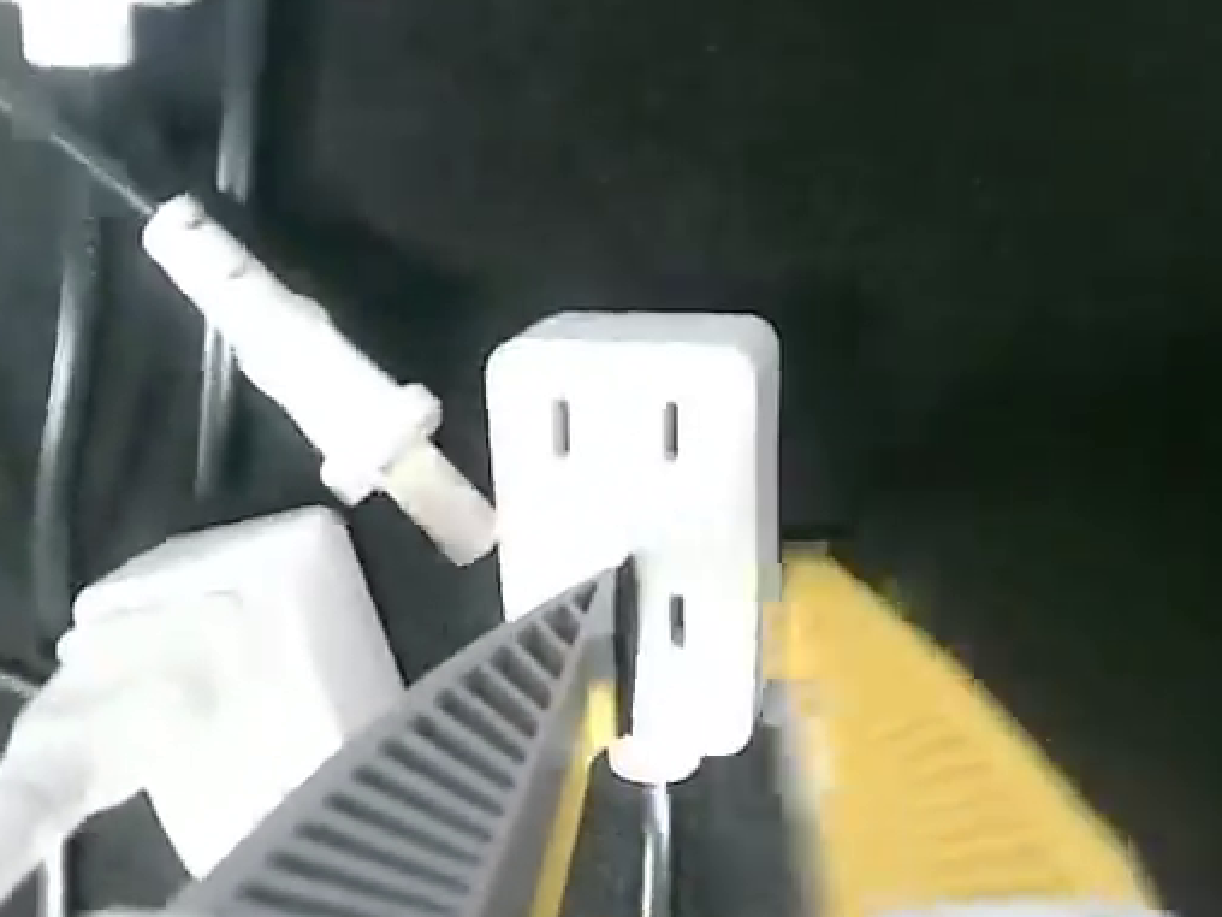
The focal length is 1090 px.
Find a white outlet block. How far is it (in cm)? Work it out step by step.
Location: (638, 417)
Endpoints: (501, 547), (778, 547)
Span in the image = 778 - 501 = 277 px
Actual span ≈ 3.7 cm
Depth = focal length × actual span / span in the image = 1090 × 3.7 / 277 = 14.6 cm
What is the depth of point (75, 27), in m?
0.138
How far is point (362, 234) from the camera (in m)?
0.145
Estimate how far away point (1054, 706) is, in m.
0.149
